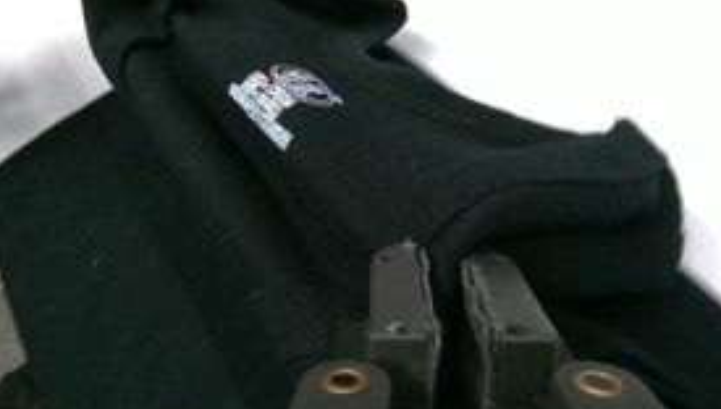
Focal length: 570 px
The camera's distance to the spot at pixel (436, 155) comes out to 11.8 centimetres.
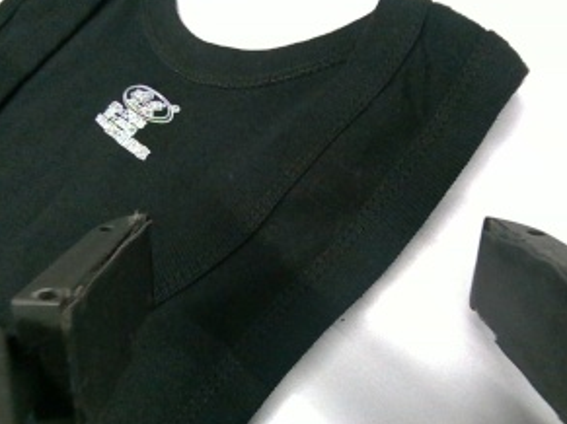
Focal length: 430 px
The camera's distance to the spot at pixel (488, 113) comes out to 11.8 centimetres.
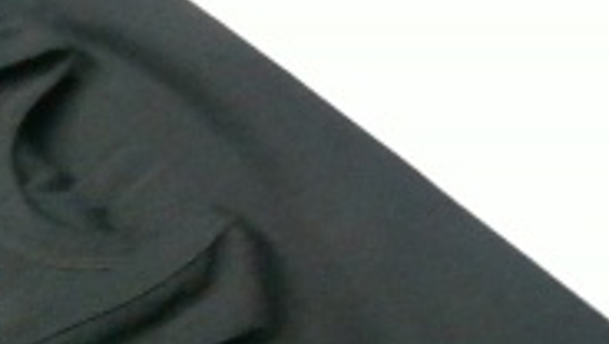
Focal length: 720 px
The camera's distance to the spot at pixel (230, 259) comes out to 21.4 centimetres.
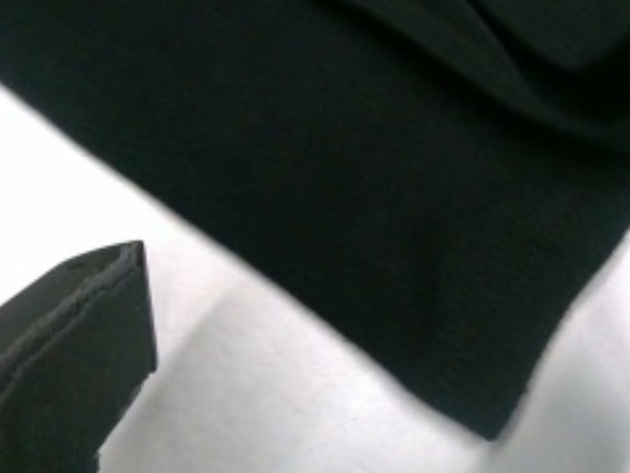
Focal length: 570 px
The camera's distance to the spot at pixel (160, 385) comes out to 10.6 centimetres.
